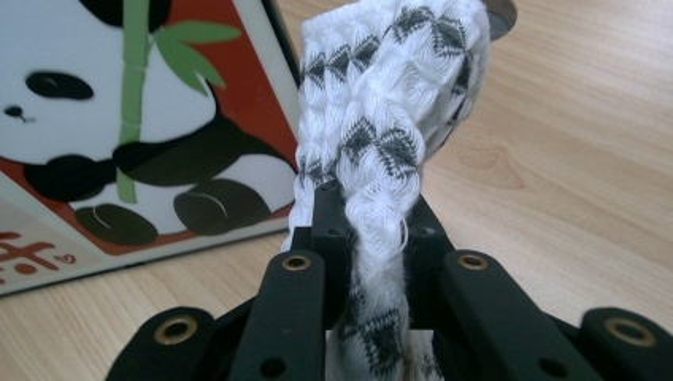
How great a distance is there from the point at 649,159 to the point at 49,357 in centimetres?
37.8

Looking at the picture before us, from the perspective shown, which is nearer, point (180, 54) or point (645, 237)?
point (180, 54)

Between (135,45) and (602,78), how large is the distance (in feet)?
0.797

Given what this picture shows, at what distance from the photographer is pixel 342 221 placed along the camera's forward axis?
83 mm

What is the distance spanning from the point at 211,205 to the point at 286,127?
69 mm

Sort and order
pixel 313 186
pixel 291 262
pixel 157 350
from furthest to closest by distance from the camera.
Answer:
pixel 313 186 → pixel 291 262 → pixel 157 350

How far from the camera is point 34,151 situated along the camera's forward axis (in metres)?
0.152

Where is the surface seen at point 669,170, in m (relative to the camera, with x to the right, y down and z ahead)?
(0.172, -0.010, 0.177)

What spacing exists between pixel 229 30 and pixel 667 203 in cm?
21.9

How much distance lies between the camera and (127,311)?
22.3cm

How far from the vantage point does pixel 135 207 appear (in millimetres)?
187

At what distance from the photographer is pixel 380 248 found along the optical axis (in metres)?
0.077

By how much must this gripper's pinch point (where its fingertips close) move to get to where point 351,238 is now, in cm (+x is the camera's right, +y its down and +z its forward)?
(-0.5, 0.5, -3.1)

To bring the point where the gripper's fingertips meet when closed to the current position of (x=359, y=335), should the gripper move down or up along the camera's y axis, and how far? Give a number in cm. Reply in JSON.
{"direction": "down", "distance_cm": 2.6}

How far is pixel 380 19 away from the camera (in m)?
0.091

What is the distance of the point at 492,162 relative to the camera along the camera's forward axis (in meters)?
0.200

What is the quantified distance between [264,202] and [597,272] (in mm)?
174

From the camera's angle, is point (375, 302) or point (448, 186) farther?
point (448, 186)

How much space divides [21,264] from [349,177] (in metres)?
0.253

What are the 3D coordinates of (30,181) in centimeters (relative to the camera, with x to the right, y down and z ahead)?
(-14.8, -0.4, 16.6)

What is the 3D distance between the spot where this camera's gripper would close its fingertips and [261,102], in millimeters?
66

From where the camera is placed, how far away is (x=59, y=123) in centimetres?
14.2

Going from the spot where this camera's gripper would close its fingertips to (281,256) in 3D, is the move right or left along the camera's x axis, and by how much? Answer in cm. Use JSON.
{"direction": "left", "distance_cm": 2.0}

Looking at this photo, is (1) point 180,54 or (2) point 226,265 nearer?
(1) point 180,54

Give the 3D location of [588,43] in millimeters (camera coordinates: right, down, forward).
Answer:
(157, -91, 212)

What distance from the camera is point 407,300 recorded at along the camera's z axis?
0.262 feet

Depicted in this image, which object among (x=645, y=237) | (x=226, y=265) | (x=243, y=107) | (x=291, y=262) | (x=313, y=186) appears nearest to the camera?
(x=291, y=262)
